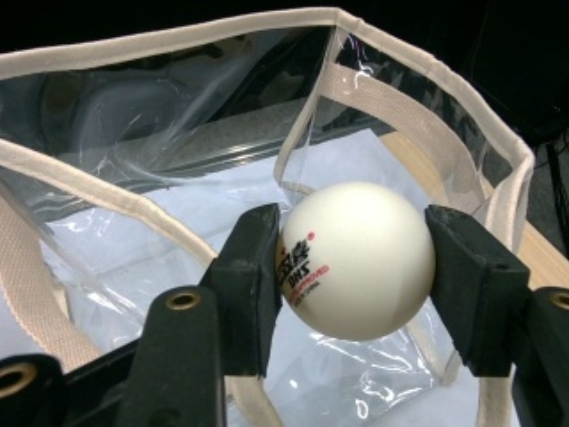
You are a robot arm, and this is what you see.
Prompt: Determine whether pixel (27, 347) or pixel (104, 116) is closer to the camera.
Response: Pixel (104, 116).

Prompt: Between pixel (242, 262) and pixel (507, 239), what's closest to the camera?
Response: Pixel (242, 262).

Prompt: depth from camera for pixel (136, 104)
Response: 22.8 centimetres.

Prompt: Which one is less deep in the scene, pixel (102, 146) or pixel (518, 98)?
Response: Pixel (102, 146).

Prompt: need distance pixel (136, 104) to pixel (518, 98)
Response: 147.5 centimetres.

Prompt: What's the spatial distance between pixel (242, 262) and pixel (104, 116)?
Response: 18.0 centimetres.

